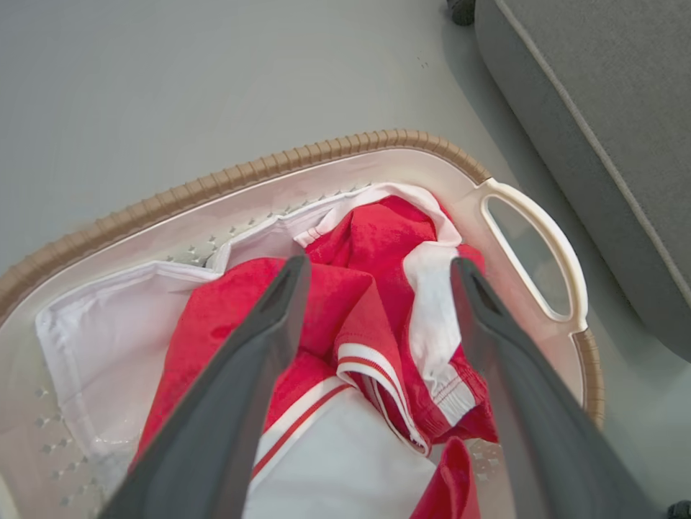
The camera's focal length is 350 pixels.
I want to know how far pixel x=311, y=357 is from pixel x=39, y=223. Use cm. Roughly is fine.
25
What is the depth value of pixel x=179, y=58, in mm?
355
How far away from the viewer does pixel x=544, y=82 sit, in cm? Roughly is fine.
36
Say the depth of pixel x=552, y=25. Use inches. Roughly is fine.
13
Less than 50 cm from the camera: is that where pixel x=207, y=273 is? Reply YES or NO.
YES
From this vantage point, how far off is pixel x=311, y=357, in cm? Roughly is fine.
22
